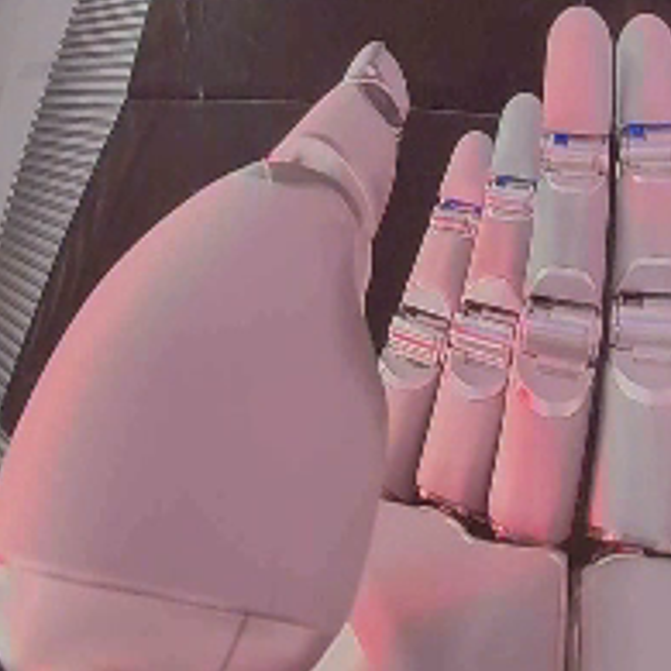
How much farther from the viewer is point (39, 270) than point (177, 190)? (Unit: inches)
8.4 inches.
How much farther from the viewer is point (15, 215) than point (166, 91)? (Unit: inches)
10.3 inches.
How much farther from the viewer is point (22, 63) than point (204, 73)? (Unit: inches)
15.5 inches.
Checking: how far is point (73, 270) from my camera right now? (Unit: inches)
38.5 inches.
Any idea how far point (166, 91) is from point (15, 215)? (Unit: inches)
26.4 inches.
